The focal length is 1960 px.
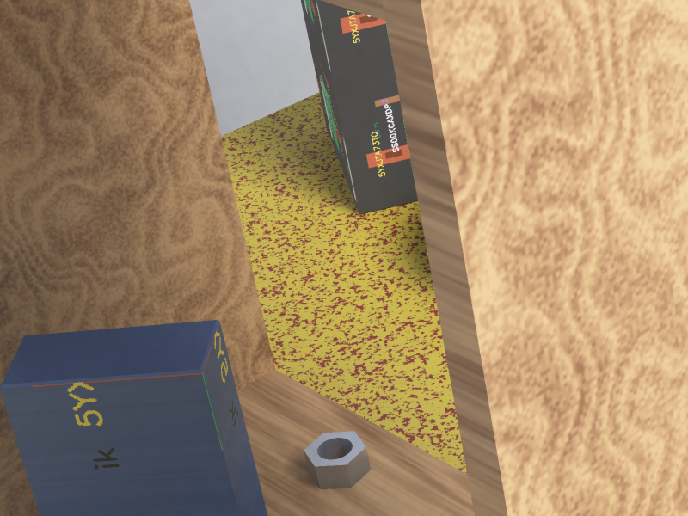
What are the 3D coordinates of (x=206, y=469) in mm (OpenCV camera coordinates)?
(-43, 67, 619)

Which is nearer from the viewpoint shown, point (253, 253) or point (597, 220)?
point (597, 220)

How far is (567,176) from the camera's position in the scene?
0.33 metres

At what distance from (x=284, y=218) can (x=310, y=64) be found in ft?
1.24

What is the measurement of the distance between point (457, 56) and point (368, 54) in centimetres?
51.9

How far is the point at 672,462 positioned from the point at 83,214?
1.104 feet

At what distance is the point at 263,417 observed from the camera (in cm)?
72.1

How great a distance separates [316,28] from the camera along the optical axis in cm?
84.8

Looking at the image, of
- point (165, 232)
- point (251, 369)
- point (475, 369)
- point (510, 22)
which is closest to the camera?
point (510, 22)

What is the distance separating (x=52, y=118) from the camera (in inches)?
25.57

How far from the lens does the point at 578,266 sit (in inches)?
13.34

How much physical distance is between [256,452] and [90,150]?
125mm

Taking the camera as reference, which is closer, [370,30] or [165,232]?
[165,232]

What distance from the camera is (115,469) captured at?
62.4cm

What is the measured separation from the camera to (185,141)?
0.69m

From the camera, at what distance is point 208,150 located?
27.38 inches

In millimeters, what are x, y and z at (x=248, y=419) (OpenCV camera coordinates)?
(-35, 59, 721)

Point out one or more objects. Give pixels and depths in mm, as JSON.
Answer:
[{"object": "nut", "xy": [337, 460], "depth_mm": 672}]
